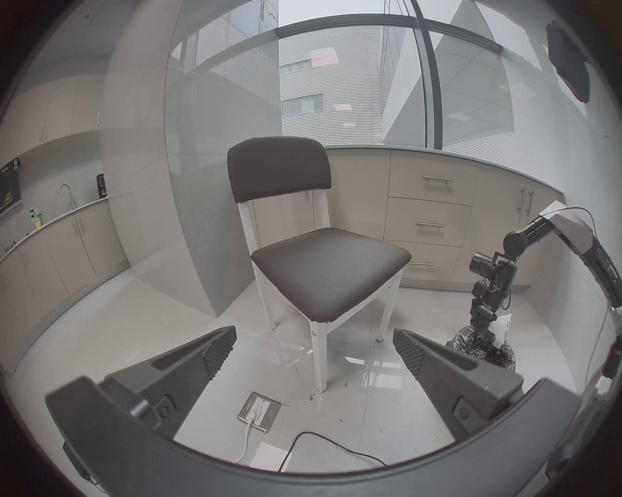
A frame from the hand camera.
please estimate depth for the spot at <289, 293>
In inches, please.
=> 13.5
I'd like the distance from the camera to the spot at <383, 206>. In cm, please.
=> 76.6
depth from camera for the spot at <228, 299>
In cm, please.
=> 87.3
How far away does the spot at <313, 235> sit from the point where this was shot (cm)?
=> 61.2
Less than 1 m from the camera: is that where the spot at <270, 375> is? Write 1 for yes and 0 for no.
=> 1
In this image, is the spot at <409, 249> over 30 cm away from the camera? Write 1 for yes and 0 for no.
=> 1
